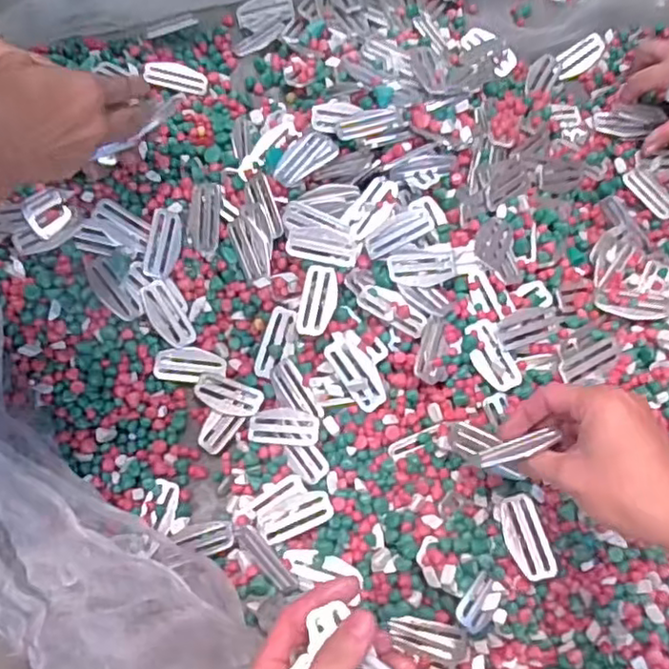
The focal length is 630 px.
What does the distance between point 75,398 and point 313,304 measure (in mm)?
206

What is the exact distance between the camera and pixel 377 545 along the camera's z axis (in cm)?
46.5

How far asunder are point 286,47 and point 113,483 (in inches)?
18.00

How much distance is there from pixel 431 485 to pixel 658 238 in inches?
13.32

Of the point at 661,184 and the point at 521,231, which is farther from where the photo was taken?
the point at 661,184

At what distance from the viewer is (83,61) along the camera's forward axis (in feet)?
2.078

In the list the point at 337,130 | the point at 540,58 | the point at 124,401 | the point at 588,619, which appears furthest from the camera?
the point at 540,58

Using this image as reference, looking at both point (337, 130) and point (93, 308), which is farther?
point (337, 130)

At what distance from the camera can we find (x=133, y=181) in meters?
0.561

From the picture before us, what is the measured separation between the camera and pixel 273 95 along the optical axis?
2.091 ft

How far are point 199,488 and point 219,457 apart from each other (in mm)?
28

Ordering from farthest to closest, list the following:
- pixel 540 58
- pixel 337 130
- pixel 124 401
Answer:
pixel 540 58 > pixel 337 130 > pixel 124 401

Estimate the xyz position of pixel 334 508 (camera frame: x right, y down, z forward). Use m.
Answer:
(0.000, 0.131, 0.475)

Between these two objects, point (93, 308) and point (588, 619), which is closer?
point (588, 619)

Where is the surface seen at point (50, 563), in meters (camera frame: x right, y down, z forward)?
(-0.183, 0.147, 0.405)

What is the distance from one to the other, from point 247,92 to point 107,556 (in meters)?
0.453

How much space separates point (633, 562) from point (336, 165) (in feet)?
1.326

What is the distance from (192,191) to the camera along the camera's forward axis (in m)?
0.564

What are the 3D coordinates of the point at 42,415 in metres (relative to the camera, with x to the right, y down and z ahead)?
(-0.230, 0.064, 0.497)

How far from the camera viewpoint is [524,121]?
60.5 cm

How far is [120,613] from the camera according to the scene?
39.5 centimetres

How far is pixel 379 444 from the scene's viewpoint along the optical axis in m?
0.488

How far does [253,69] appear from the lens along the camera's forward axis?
0.645 metres
